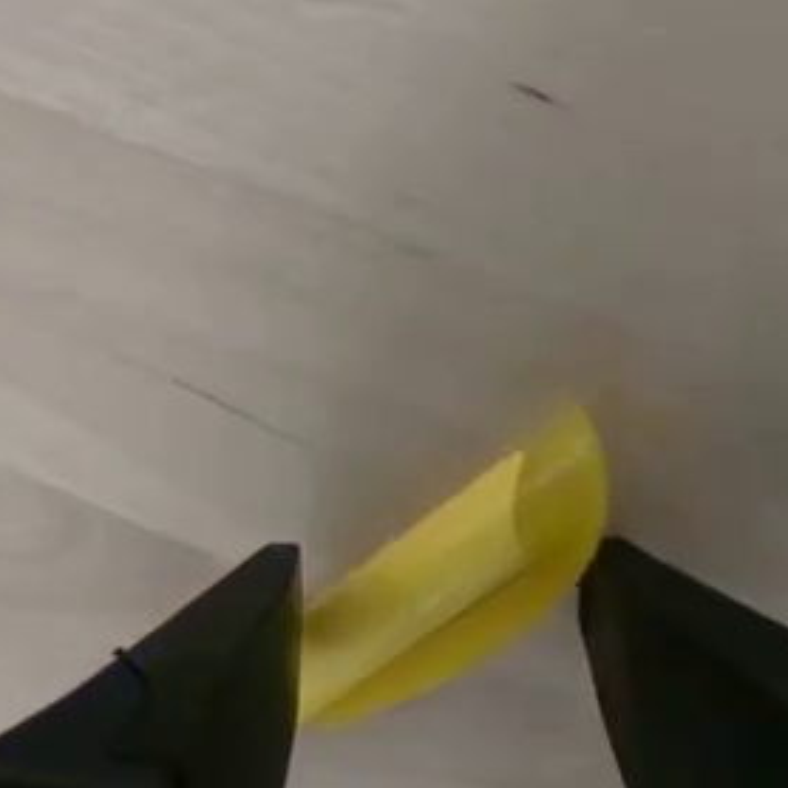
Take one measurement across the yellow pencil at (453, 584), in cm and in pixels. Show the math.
Actual span ~ 1.7 cm
Endpoints: (410, 527), (501, 647)
Span in the image = sqrt((501 - 410)**2 + (647 - 527)**2) = 151 px
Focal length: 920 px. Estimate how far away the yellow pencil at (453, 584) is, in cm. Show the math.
Depth = focal length * actual span / span in the image = 920 * 1.7 / 151 = 10.4 cm
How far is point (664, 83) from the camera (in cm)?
8.4
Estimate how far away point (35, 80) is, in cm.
9.7
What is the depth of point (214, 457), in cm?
10.8
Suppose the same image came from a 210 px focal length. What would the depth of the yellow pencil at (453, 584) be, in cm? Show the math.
Depth = focal length * actual span / span in the image = 210 * 1.7 / 151 = 2.4 cm
